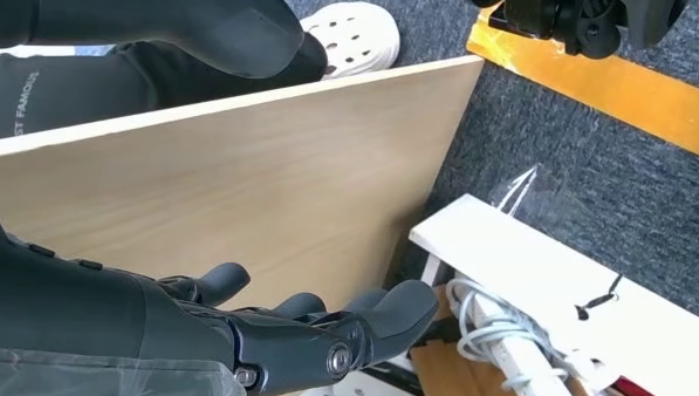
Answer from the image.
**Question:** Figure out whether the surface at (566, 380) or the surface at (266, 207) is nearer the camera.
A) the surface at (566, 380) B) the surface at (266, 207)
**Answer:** B

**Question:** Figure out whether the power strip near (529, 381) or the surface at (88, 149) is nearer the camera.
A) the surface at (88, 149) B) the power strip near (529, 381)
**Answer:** A

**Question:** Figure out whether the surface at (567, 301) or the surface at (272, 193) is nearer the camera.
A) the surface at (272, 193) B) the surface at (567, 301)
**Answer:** A

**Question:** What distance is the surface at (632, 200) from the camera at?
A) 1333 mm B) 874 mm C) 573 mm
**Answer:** C

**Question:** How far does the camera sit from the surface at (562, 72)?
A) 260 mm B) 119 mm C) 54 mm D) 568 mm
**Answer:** D

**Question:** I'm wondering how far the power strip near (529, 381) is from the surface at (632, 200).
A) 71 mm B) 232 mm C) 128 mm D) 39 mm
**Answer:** B

